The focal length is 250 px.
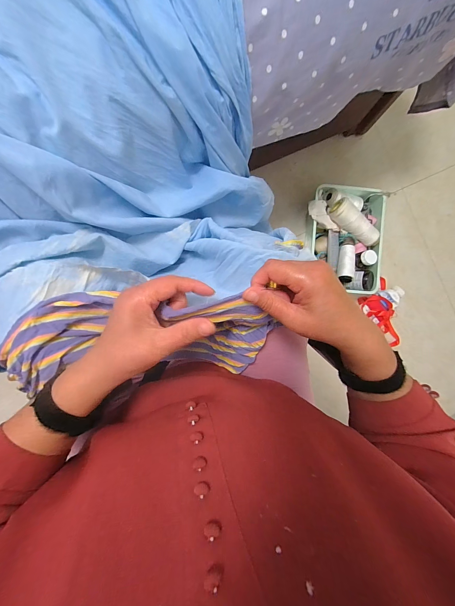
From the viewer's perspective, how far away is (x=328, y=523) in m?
0.17

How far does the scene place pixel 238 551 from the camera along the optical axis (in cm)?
16.2

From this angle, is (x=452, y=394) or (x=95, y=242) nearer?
(x=95, y=242)

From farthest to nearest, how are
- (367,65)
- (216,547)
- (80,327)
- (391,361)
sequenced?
(367,65)
(80,327)
(391,361)
(216,547)

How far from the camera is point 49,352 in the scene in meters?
0.32

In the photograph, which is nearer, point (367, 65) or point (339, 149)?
point (367, 65)

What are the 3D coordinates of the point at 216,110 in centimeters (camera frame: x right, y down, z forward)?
(-1.5, -26.2, 34.4)

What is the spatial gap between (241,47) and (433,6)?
11.32 inches

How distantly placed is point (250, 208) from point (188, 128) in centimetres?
17.6

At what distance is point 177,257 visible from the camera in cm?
42.5

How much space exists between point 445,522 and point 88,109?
527 millimetres

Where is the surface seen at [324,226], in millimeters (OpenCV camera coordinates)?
(286, -228, 748)

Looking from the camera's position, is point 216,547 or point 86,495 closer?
point 216,547

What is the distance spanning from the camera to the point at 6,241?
1.171 ft

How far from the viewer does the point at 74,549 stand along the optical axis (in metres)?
0.17

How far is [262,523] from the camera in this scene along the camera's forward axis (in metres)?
0.17

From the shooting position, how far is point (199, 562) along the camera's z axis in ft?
0.52

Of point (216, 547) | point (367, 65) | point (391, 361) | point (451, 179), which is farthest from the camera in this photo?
point (451, 179)

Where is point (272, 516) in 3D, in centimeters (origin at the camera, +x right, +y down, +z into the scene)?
(3.2, 15.1, 17.8)

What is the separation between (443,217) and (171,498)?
43.38 inches

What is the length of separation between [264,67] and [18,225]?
0.40m

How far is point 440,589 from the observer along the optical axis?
5.57 inches

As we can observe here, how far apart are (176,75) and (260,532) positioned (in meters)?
0.47
